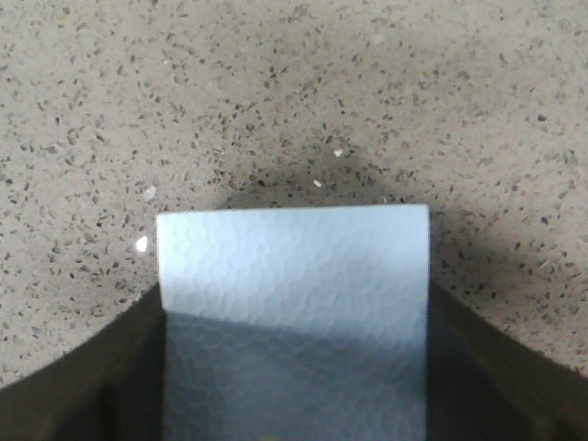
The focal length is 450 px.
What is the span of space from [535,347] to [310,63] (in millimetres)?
126

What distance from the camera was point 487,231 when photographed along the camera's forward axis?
158 mm

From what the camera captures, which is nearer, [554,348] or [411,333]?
[411,333]

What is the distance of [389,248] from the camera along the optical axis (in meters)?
0.097

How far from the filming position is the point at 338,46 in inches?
6.37

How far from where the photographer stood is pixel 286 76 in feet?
0.528

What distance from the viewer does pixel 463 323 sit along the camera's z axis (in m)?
0.089

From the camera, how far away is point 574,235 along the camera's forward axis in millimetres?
158

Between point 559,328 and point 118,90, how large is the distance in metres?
0.174

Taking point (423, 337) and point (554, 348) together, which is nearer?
point (423, 337)

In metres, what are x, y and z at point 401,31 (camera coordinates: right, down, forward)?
(0.038, -0.060, 0.162)

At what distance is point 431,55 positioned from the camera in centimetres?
16.2

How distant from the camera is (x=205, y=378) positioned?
0.095 m

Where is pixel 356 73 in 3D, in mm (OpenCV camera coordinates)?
(22, -45, 161)

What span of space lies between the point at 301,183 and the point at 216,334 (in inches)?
2.94

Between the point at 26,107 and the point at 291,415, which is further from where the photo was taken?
the point at 26,107

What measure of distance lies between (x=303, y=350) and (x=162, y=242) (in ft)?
0.125

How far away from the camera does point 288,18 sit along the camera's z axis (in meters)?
0.162

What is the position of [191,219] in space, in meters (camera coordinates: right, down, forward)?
(-0.022, 0.004, 0.098)

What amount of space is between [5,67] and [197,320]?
12.7cm

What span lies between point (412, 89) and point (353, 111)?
0.073 ft
